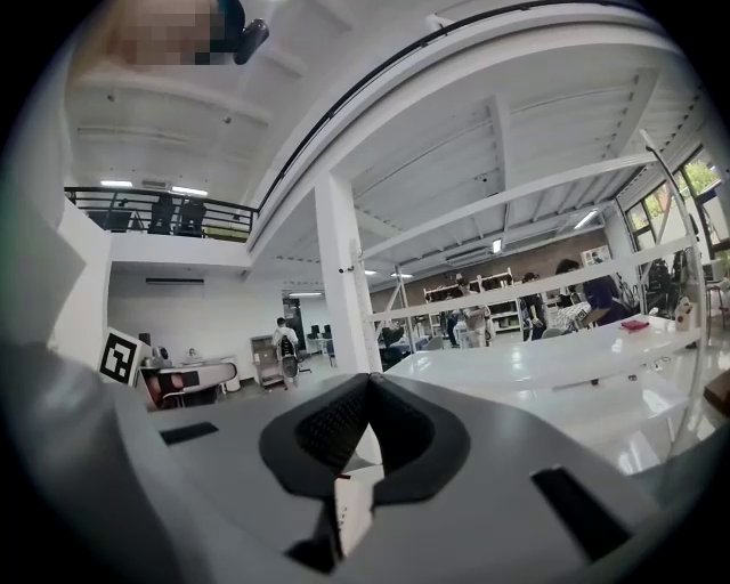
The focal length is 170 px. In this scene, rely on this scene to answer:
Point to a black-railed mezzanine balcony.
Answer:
[161, 211]

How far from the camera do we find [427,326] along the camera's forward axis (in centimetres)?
589.1

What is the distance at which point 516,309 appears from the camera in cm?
428.5

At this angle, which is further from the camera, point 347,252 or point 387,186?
point 387,186

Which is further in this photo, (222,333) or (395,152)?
(222,333)

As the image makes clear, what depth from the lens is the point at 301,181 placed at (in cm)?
152.4

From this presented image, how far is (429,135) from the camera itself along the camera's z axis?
120.5 cm

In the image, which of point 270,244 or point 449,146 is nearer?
point 449,146

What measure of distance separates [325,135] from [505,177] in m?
2.00

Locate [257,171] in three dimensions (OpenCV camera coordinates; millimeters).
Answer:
(-2757, -2941, 3341)

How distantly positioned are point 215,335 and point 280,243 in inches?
106.48

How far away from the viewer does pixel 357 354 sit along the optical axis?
1.08 metres

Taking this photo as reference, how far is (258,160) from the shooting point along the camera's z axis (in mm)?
3105

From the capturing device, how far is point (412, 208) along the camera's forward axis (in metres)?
2.41

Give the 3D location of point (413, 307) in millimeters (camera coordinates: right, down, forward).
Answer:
(246, 94, 923)

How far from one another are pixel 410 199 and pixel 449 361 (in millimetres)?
2058

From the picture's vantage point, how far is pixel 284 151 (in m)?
2.95

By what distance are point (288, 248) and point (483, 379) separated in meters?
3.30
